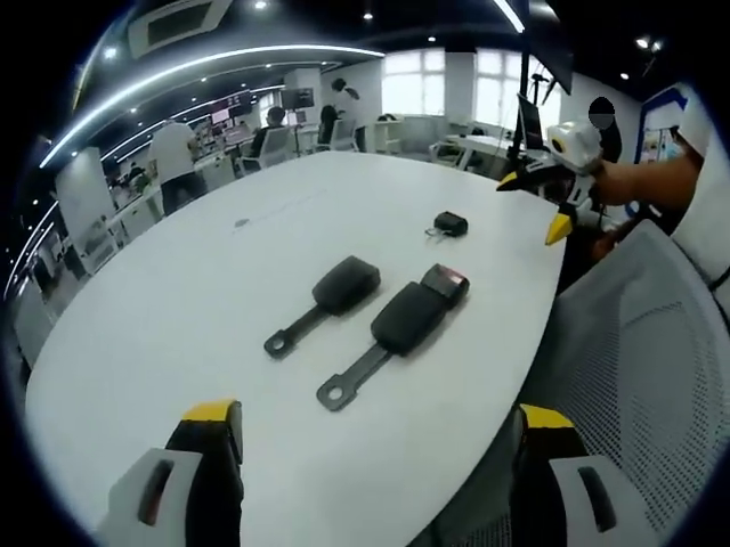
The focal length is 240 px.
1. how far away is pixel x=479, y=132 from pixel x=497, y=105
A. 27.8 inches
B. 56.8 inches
A
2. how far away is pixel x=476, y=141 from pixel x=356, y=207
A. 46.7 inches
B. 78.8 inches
B
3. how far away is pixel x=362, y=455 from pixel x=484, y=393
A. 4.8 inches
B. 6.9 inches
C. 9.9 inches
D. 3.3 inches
A
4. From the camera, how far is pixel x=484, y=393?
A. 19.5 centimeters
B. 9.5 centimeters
A
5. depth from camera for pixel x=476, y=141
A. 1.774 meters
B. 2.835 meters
A
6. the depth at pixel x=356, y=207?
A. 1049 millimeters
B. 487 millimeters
B
